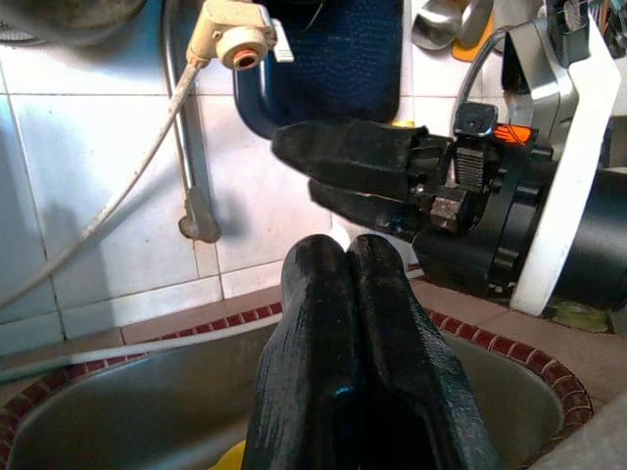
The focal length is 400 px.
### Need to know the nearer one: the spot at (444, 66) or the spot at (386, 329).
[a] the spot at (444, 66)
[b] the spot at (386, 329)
b

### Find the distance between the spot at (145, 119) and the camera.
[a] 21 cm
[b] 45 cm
b

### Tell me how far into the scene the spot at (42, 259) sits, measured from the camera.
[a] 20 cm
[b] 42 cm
b

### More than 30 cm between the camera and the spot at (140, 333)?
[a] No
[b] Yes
b

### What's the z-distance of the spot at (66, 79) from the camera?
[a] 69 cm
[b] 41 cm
b

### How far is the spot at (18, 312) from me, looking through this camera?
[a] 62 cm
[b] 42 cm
b

